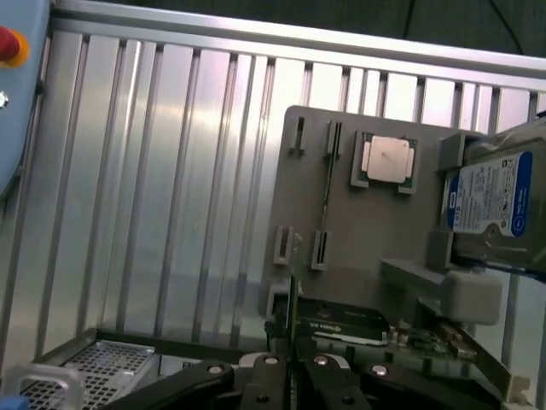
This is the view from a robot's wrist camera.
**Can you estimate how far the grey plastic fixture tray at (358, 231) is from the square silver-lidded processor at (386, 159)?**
3.0 in

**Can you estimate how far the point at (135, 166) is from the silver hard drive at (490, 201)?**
12.8 in

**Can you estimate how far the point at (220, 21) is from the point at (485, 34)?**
50.9 in

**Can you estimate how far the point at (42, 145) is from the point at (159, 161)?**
4.9 in

